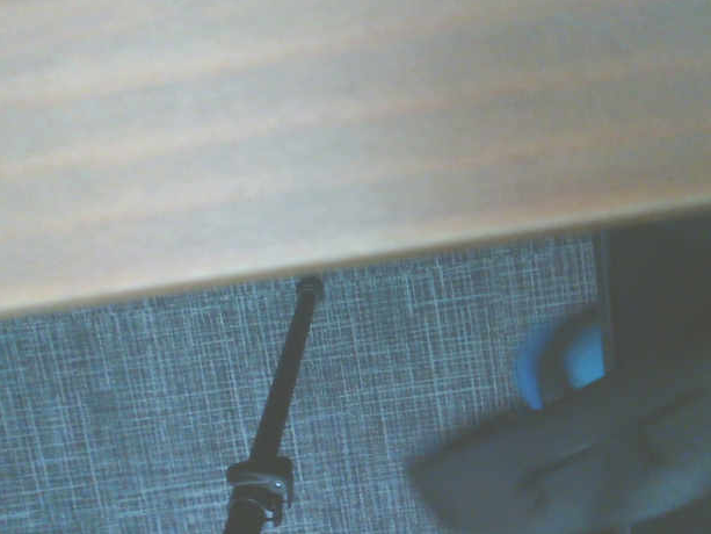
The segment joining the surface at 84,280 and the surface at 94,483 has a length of 88.5 centimetres.
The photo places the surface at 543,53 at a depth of 5.6 centimetres.
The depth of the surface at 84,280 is 6.1 centimetres.
